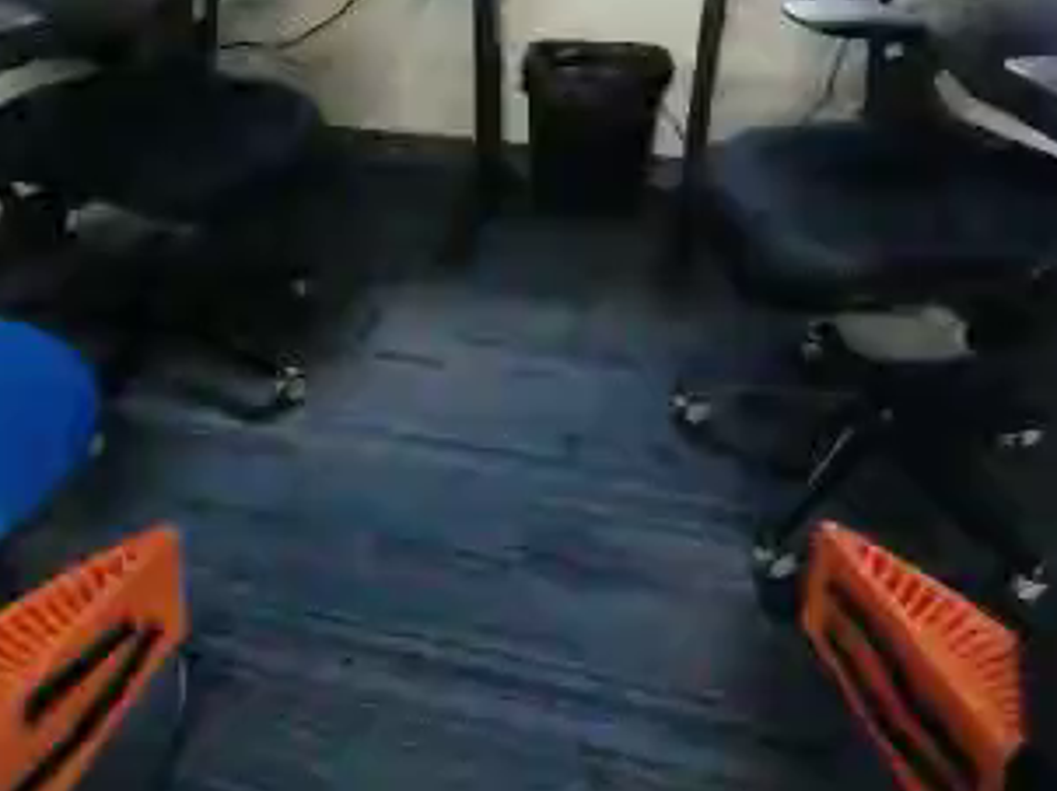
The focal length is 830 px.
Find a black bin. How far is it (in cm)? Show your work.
Position in the image: (596, 92)
Edge pixels: (531, 124), (653, 129)
Span in the image = sqrt((653 - 531)^2 + (129 - 124)^2) = 122 px
Physical span: about 30.5 cm
Depth = focal length * physical span / span in the image = 830 * 30.5 / 122 = 207.5 cm
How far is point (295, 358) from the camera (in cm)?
172.7
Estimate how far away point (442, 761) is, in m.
1.041
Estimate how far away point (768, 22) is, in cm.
202.6
